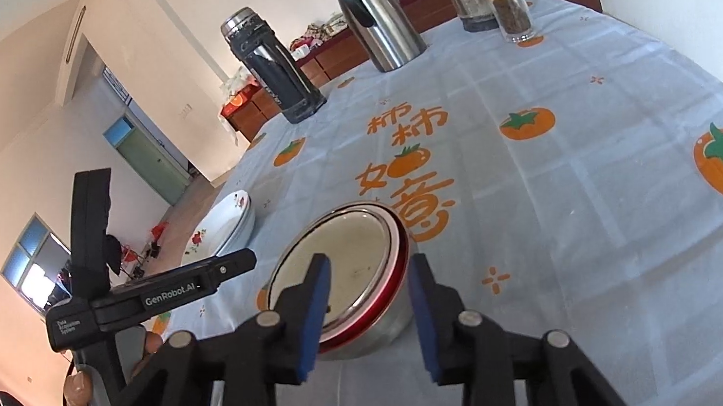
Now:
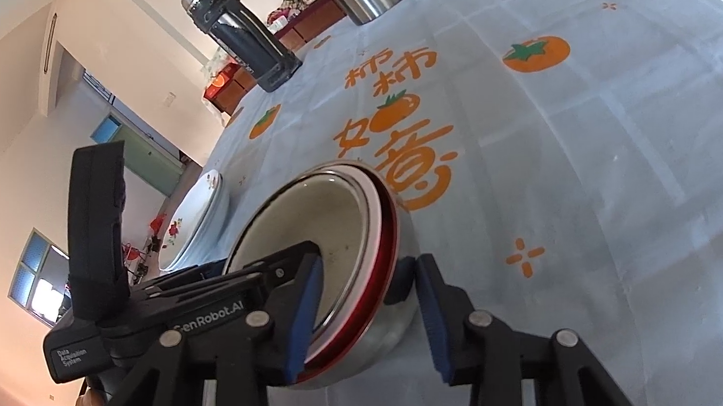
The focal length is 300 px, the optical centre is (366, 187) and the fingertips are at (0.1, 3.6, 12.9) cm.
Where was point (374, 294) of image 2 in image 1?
[385, 299]
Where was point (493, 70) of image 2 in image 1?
[491, 136]
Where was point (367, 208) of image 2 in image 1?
[390, 239]
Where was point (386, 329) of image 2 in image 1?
[389, 323]
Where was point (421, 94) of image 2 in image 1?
[432, 149]
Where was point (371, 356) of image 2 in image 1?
[376, 340]
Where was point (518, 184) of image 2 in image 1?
[497, 229]
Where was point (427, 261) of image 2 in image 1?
[420, 263]
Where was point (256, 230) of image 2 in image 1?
[298, 253]
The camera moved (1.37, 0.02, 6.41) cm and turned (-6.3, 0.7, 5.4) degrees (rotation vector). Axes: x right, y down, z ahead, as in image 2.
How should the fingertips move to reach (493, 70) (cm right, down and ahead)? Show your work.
Match in image 1: (491, 136)
Lens distortion: too large to triangulate
Estimated depth ≈ 23.0 cm
Right of the camera ≈ 11.0 cm
Down from the camera ≈ -10.2 cm
Offset = (right, down, depth) − fingertips = (11.0, -10.2, 23.0) − (0.1, 3.6, 12.9) = (10.9, -13.8, 10.1) cm
Would the fingertips close on that exact spot? no
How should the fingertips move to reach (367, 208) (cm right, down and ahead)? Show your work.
Match in image 1: (390, 239)
Lens distortion: small
Without the rotation = (390, 239) rotated by (6.3, -0.7, -5.4) degrees = (389, 203)
Parallax in x = 389 − 367 = 22 px
Pixels from centre = 389 − 366 = 23 px
Depth = (focal length × move right − pixels from centre × move ahead) ÷ parallax = (300 × 1.37 − 23 × 6.41) ÷ 22 = (411 − 147.43) ÷ 22 = 263.57 ÷ 22 = 12.0 cm
Right of the camera = (x − centre x) × depth ÷ focal length = (367 − 366) × 12.0 ÷ 300 = 0.0 cm
Down from the camera = (y − centre y) × depth ÷ focal length = (208 − 187) × 12.0 ÷ 300 = 0.8 cm
Offset = (right, down, depth) − fingertips = (0.0, 0.8, 12.0) − (0.1, 3.6, 12.9) = (-0.1, -2.8, -0.9) cm
Would the fingertips close on that exact spot? no
